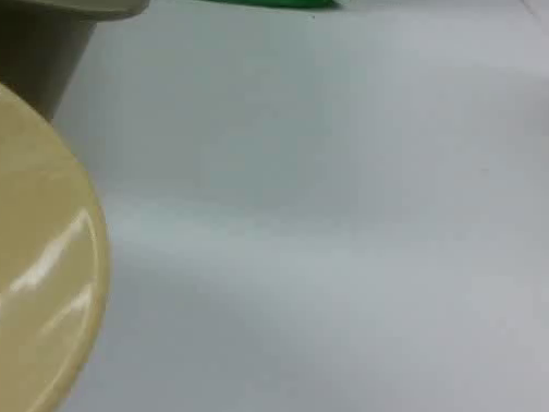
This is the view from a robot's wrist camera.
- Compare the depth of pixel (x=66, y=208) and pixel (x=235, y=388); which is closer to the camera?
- pixel (x=66, y=208)
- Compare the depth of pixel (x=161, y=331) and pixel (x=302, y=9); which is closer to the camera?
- pixel (x=161, y=331)
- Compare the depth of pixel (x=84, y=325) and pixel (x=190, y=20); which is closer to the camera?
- pixel (x=84, y=325)
